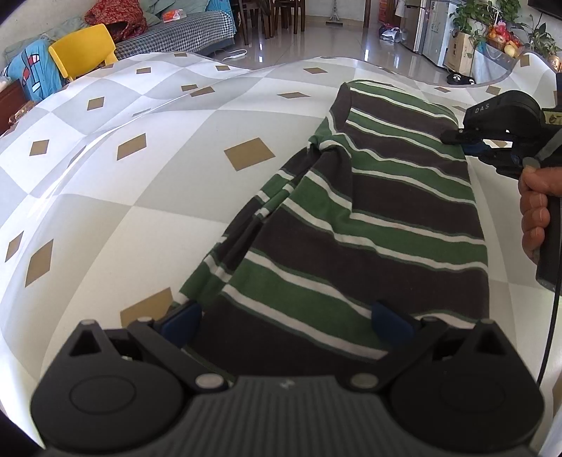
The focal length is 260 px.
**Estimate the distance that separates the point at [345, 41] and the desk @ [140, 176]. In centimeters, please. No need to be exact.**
It's about 290 centimeters.

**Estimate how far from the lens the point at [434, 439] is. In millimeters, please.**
The depth is 36 millimeters.

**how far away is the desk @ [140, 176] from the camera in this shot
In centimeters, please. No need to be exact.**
Roughly 24 centimeters from the viewpoint.

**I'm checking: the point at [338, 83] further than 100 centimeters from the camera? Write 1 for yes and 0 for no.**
0

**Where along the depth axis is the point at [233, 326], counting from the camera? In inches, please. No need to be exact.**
About 5 inches from the camera.

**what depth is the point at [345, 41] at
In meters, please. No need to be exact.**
The depth is 2.13 meters.

